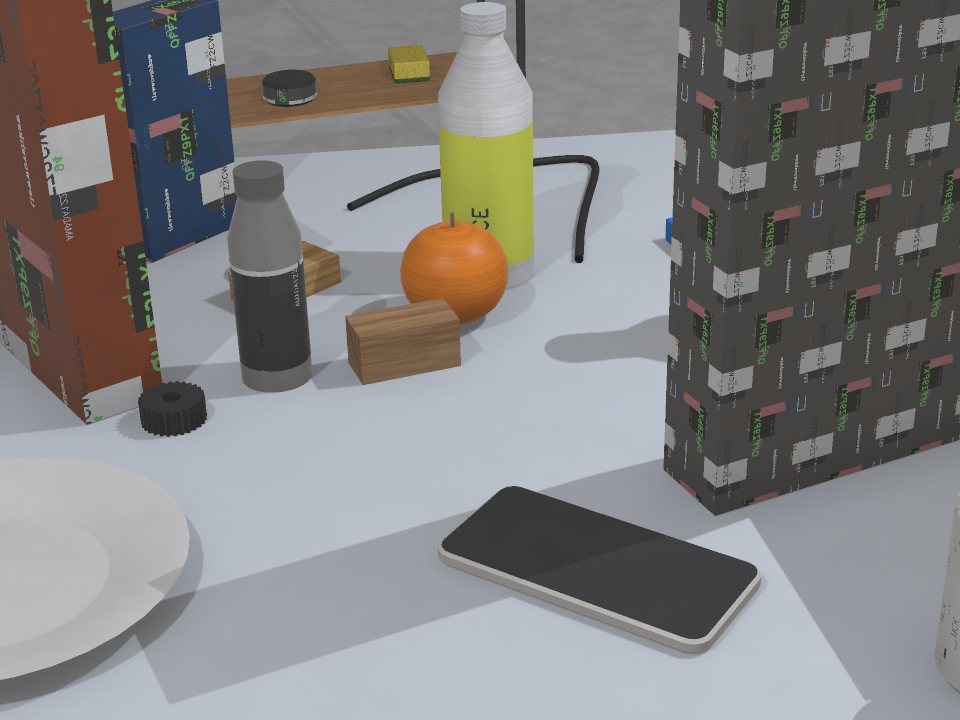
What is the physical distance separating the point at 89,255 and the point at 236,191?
94 mm

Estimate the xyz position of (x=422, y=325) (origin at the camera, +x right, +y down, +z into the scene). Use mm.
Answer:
(-36, -22, 1020)

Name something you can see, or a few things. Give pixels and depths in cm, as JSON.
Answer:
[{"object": "bottle", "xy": [489, 139], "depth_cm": 108.2}, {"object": "box", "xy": [177, 121], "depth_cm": 117.0}]

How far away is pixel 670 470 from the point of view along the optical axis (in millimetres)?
920

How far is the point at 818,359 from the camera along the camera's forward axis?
870 mm

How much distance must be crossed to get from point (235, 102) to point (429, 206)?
1.376m

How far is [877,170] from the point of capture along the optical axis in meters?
0.831

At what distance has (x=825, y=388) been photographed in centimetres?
88.1

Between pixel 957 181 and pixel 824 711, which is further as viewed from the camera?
pixel 957 181

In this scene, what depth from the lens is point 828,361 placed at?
874 millimetres

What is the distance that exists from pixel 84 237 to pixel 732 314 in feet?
1.233

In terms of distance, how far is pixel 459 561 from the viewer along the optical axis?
2.769 feet

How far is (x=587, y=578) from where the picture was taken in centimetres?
82.5

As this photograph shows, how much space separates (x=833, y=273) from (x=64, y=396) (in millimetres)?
473

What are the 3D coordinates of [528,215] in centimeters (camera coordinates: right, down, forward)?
(3.4, -10.0, 112.6)

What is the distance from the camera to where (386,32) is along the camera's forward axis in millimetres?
3703

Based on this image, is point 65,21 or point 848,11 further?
point 65,21

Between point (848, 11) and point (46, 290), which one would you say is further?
point (46, 290)
